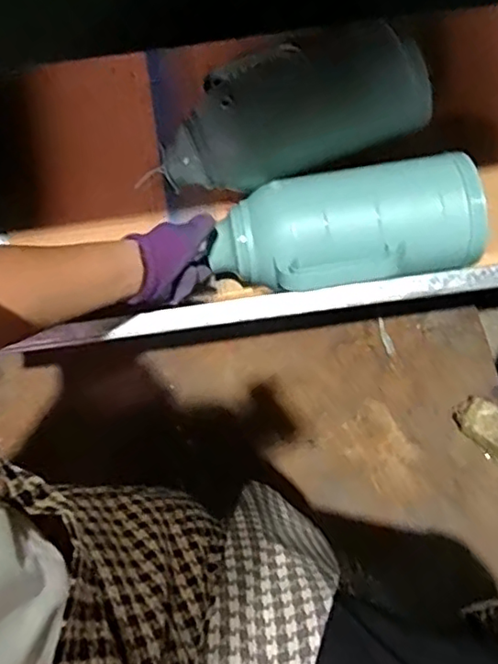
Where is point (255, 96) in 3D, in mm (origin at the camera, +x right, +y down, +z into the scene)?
(9, -306, 757)

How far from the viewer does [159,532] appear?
1.461 ft

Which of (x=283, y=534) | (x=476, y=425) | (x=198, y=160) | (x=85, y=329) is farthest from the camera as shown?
(x=476, y=425)

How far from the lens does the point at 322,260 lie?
0.727 m

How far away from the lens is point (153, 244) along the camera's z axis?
2.041 ft

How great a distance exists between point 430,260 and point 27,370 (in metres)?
0.657

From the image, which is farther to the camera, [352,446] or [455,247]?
[352,446]

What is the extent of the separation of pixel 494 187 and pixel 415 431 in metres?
0.390

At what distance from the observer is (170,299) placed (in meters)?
0.704

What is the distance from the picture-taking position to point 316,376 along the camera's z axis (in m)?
0.971

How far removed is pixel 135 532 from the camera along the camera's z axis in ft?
1.429

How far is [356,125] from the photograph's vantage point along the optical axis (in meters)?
0.762

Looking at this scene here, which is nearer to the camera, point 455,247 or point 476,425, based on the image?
point 455,247

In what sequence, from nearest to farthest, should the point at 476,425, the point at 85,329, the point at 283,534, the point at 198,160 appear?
the point at 283,534 < the point at 85,329 < the point at 198,160 < the point at 476,425

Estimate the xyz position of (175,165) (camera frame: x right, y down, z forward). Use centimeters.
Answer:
(-9.7, -22.4, 79.4)

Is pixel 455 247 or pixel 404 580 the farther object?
pixel 404 580

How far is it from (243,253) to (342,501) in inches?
15.78

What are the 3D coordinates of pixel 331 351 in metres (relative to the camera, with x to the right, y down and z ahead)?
(0.136, 0.029, 0.983)

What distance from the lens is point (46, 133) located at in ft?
2.715

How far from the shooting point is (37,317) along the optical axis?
525 mm

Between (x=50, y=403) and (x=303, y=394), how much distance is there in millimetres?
401

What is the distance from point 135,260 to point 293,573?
31.8 cm

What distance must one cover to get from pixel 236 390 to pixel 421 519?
33.4 cm
